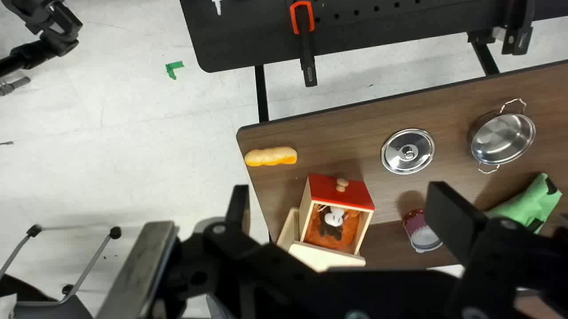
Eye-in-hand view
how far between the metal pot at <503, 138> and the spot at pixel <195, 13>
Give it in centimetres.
54.4 centimetres.
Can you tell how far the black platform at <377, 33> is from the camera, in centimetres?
45.3 centimetres.
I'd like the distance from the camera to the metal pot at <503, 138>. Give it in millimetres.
568 millimetres.
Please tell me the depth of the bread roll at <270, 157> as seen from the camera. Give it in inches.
24.5 inches.
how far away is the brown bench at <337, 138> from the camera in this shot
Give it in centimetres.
61.6 centimetres.
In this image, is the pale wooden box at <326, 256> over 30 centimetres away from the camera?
Yes.
